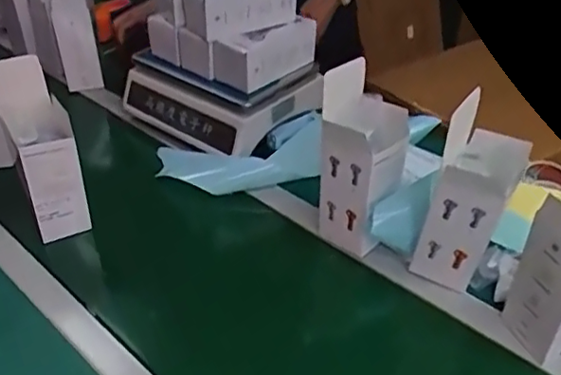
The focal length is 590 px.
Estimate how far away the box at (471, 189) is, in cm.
67.3
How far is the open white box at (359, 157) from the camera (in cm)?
74.3
